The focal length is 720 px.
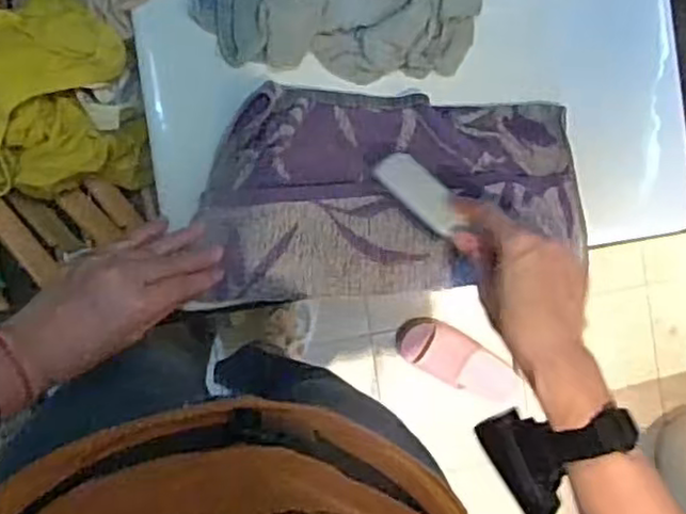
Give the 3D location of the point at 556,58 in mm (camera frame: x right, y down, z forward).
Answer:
(202, -190, 653)

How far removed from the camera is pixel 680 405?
1407 mm

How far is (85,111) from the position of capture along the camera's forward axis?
22.66 inches

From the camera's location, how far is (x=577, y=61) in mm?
646

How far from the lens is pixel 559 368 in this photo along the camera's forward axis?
0.47 metres

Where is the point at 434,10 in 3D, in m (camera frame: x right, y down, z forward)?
(0.083, -0.222, 0.616)

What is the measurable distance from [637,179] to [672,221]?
1.87 inches

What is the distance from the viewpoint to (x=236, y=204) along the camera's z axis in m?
0.57

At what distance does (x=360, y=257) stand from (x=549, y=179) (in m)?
0.18

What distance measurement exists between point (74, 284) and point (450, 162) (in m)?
0.32

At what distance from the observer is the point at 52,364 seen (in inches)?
19.02

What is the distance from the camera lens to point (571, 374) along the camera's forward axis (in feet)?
1.52

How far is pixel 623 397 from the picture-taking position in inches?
57.33

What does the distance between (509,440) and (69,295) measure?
1.003 ft

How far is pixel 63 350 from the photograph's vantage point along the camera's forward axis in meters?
0.49

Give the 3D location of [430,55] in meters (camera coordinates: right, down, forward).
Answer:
(0.082, -0.188, 0.643)
